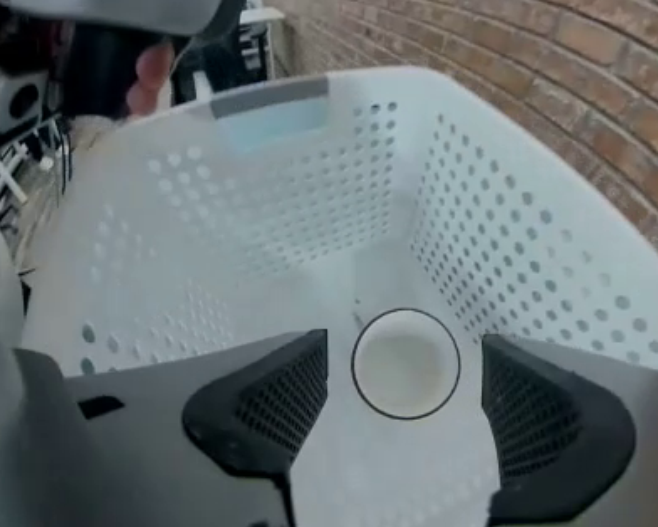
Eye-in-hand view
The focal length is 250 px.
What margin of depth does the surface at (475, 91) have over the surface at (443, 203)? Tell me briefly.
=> 18.5 centimetres behind.
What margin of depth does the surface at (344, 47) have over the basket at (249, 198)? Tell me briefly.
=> 63.6 centimetres behind.
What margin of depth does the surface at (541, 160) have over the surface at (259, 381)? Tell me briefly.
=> 2.5 centimetres behind.
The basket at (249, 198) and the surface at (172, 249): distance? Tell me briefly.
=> ~7.4 centimetres
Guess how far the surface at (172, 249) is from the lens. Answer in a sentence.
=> It's 19.9 centimetres away.
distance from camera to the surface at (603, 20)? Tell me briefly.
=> Close to 10.1 centimetres.
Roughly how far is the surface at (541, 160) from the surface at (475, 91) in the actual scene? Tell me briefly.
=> Somewhere around 45.5 centimetres.
